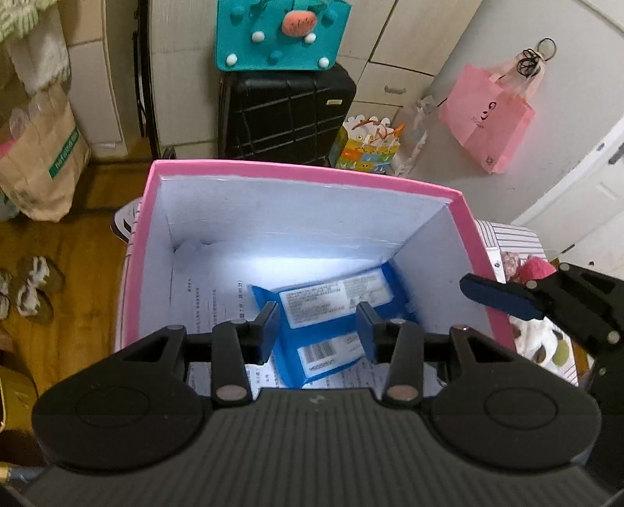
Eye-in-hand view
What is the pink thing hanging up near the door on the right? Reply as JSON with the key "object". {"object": "bag"}
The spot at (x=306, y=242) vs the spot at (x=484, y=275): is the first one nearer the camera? No
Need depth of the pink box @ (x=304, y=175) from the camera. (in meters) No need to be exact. It's 0.16 m away.
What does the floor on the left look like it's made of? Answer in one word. wood
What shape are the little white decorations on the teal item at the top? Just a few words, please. small and round
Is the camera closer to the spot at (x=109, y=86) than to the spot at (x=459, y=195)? No
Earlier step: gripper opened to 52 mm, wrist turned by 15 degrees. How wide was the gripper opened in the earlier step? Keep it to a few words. 52 mm
